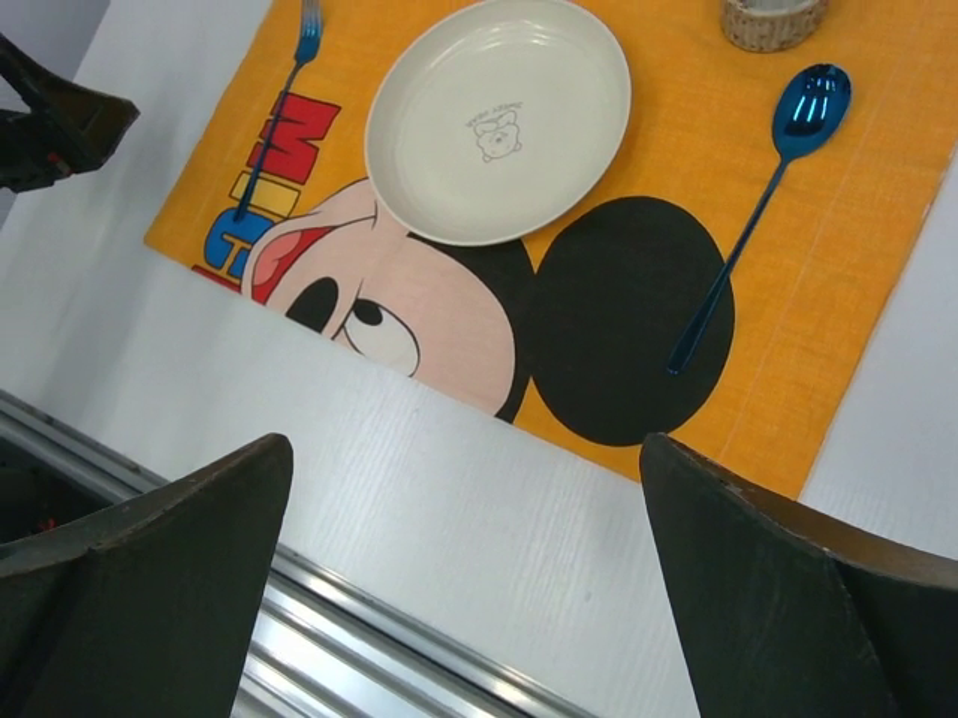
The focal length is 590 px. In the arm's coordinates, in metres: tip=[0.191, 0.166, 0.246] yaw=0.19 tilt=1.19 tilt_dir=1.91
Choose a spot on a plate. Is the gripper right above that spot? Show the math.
Plate: pixel (497, 121)
Going straight down, the gripper lands at: (592, 499)
Offset right in the picture ≈ -0.054 m
Offset up in the picture ≈ 0.276 m
Picture right, in the arm's axes = (cos(yaw), sin(yaw)) = (cos(0.19), sin(0.19)) = (0.982, 0.189)
Picture up, in the arm's axes = (-sin(yaw), cos(yaw)) = (-0.189, 0.982)
Move = offset right × picture right + offset up × picture up = -0.054 × (0.982, 0.189) + 0.276 × (-0.189, 0.982) = (-0.105, 0.261) m
Target = tip + move = (0.191, 0.166) + (-0.105, 0.261) = (0.086, 0.427) m
Distance to move = √((-0.105)² + 0.261²) = 0.281 m
Lined up (within 0.02 m)? 0.281 ≥ 0.02, so no
